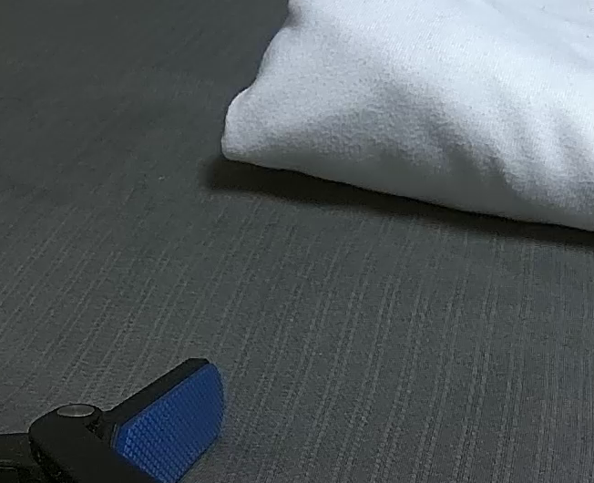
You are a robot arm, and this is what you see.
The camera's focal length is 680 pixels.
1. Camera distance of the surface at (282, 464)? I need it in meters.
It's 0.135 meters away.
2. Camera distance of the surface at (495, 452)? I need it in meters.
It's 0.130 meters away.
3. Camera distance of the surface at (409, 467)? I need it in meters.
It's 0.131 meters away.
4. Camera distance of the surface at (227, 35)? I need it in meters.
It's 0.300 meters away.
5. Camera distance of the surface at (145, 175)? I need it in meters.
It's 0.218 meters away.
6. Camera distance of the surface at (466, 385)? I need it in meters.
It's 0.145 meters away.
